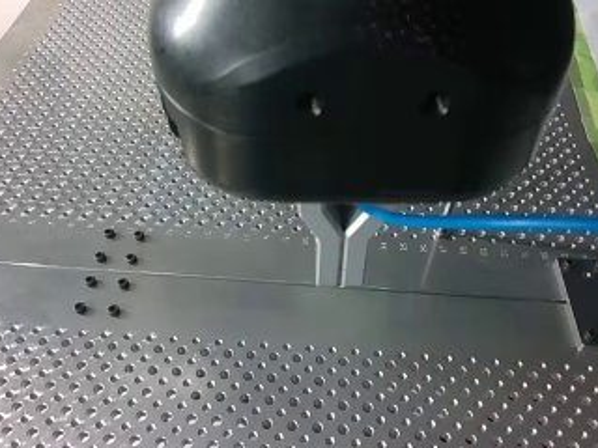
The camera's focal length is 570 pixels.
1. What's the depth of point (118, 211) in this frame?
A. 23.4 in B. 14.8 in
A
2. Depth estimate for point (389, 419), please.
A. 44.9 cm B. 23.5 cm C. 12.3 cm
A
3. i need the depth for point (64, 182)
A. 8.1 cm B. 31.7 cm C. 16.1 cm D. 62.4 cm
D
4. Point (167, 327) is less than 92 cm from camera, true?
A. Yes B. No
A
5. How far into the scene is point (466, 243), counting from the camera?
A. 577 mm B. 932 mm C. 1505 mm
A
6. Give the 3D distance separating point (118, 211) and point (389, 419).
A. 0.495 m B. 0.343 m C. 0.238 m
B
